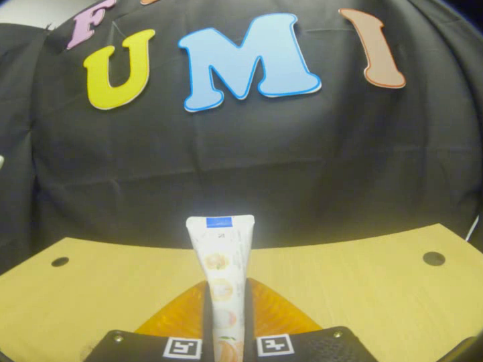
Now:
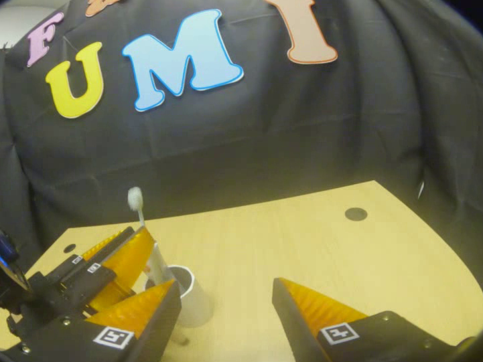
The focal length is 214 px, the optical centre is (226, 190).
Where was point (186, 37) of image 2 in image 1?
[257, 37]
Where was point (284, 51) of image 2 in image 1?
[361, 69]
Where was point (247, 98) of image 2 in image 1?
[322, 113]
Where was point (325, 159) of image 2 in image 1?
[392, 194]
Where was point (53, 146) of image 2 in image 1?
[75, 138]
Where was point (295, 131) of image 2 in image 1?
[368, 159]
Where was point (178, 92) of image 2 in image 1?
[242, 95]
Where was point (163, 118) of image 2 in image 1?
[218, 123]
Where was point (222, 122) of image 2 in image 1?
[291, 137]
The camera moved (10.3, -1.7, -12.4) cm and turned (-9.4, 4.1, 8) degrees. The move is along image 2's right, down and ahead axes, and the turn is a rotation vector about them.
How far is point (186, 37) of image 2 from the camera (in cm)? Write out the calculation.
In image 1: (257, 37)
Lens distortion: too large to triangulate
Estimated depth ≈ 47.3 cm
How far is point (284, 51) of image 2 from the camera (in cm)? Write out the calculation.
In image 1: (361, 69)
Lens distortion: too large to triangulate
Estimated depth ≈ 46.4 cm
